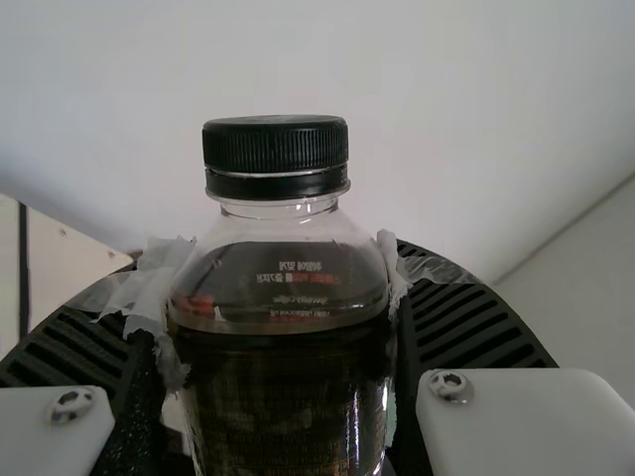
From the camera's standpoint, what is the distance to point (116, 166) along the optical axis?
66.0 cm

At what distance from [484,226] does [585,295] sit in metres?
0.335

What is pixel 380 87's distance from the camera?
0.596 metres

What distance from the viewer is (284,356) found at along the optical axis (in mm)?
85

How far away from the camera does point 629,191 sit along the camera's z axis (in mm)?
969

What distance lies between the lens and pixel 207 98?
1.897ft

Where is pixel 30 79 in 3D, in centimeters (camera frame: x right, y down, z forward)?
(-37.6, -19.9, 50.1)

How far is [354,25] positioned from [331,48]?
0.135 feet

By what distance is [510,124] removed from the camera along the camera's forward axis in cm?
73.2

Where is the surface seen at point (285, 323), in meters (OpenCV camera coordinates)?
(-0.007, 0.020, 0.085)

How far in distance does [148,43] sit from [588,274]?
3.672 ft

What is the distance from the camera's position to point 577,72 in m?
0.683

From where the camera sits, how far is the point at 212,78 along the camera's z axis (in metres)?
0.547

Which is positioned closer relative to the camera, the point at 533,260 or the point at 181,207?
the point at 181,207

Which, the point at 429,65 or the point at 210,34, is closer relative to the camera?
the point at 210,34

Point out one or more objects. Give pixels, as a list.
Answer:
- black-capped bottle [287,387]

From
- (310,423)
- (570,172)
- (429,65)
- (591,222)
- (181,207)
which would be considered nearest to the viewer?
(310,423)
